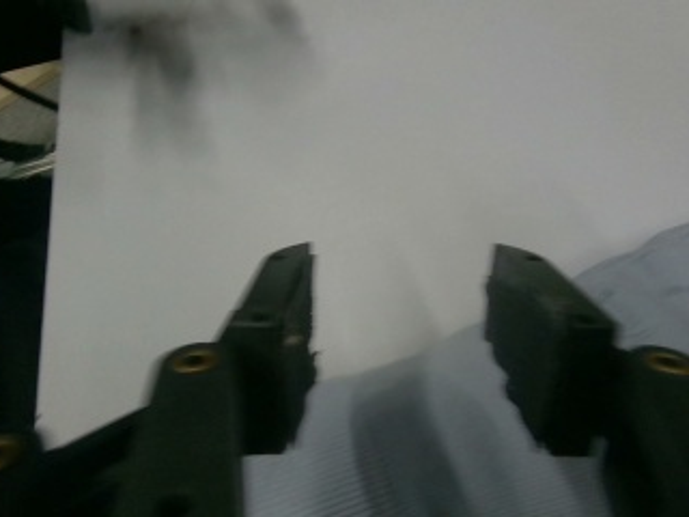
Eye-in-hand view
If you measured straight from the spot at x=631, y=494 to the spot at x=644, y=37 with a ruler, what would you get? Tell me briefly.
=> I'd say 31.6 centimeters.
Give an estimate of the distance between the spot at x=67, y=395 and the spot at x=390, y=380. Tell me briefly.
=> approx 14.3 centimeters
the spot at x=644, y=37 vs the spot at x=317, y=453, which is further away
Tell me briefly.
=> The spot at x=644, y=37, I'd say.
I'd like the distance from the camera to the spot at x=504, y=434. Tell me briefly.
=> It's roughly 14.9 centimeters from the lens.
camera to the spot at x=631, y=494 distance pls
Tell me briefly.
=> 6.0 centimeters from the camera.
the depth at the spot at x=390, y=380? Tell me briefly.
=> Roughly 16.5 centimeters from the viewpoint.
